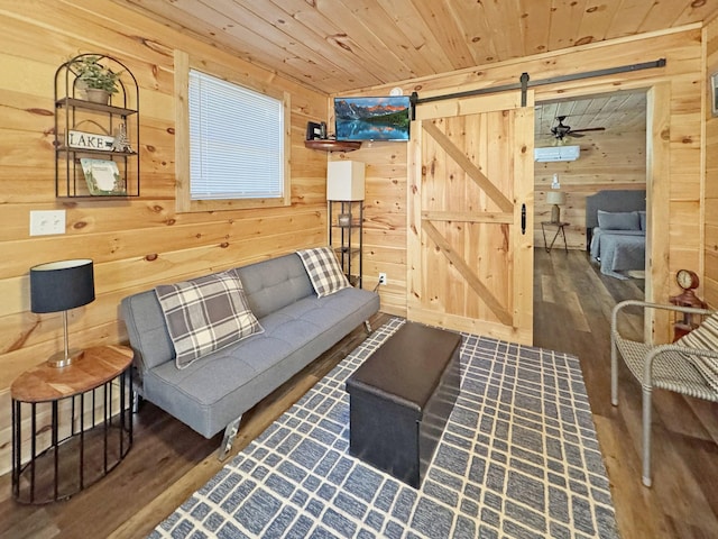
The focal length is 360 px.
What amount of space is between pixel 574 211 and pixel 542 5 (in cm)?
683

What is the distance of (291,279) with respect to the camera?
309 cm

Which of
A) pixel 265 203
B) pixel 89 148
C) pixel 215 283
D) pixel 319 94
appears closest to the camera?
pixel 89 148

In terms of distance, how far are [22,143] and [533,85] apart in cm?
343

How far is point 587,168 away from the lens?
25.0 feet

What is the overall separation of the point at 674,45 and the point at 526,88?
956 mm

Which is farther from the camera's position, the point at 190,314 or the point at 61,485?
the point at 190,314

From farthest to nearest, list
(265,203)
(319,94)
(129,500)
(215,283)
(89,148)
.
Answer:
(319,94)
(265,203)
(215,283)
(89,148)
(129,500)

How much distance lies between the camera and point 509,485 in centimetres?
161

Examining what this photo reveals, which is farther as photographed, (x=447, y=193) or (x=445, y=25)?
(x=447, y=193)

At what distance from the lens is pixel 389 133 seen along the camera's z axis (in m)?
3.52

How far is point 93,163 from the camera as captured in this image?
6.35 ft

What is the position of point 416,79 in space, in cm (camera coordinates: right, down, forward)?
(56, -183, 344)

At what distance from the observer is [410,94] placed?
3496mm

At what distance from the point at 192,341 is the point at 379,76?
2.87 m

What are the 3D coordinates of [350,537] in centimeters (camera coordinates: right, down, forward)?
(-3, 103, 138)

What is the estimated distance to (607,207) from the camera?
7234 mm

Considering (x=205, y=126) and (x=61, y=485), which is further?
(x=205, y=126)

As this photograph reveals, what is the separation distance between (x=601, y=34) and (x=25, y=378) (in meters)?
4.04

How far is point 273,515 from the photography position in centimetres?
147

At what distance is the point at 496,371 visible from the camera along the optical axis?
8.76 ft

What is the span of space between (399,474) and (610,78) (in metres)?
3.15

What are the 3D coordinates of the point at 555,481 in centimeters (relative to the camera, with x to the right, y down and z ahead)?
(90, 97, 163)
